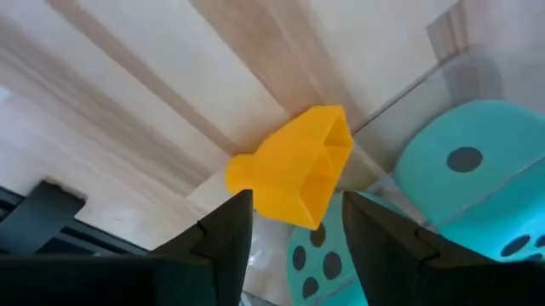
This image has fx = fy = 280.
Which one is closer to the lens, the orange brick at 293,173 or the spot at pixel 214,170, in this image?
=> The orange brick at 293,173 sits closer.
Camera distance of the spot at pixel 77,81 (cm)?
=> Around 12.9 cm.
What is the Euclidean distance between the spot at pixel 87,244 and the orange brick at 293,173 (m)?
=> I'd say 0.151 m.
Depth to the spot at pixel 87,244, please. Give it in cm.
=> I'd estimate 18.3 cm.
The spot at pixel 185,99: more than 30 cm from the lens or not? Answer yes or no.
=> no
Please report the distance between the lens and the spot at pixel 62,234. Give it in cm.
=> I'd estimate 17.3 cm.
